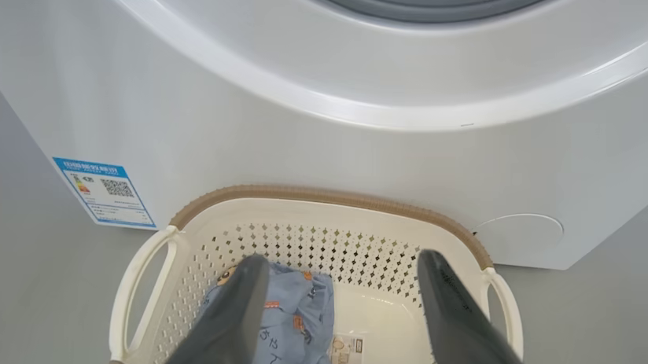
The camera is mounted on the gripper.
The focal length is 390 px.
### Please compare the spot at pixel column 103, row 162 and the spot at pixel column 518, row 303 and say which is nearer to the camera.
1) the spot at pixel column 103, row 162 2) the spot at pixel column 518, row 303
1)

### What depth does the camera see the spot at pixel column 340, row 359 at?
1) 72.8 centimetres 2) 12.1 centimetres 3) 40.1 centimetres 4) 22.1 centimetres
3)

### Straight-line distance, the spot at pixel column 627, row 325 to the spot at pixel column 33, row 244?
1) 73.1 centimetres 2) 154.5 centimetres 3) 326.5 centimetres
1)

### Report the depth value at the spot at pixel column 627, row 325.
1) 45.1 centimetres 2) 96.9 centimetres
1)

